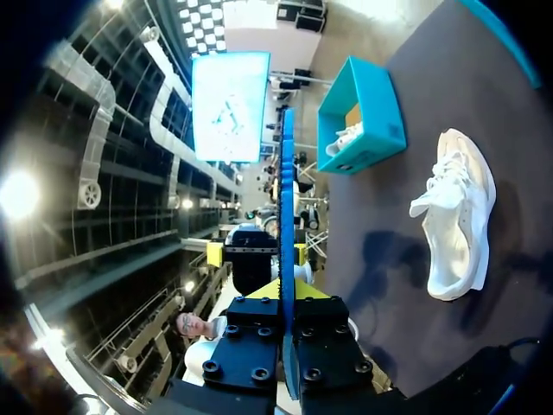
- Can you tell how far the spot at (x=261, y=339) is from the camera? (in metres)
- That's 0.061 metres.
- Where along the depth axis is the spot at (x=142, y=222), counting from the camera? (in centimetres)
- About 343.3 centimetres from the camera.
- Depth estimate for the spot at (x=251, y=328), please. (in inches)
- It's about 2.7 inches away.
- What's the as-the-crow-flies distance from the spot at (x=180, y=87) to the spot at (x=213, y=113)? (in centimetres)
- Roughly 434.2 centimetres in a straight line.
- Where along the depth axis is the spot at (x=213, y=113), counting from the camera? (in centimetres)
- The depth is 130.9 centimetres.
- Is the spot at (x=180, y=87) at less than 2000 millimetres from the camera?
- no
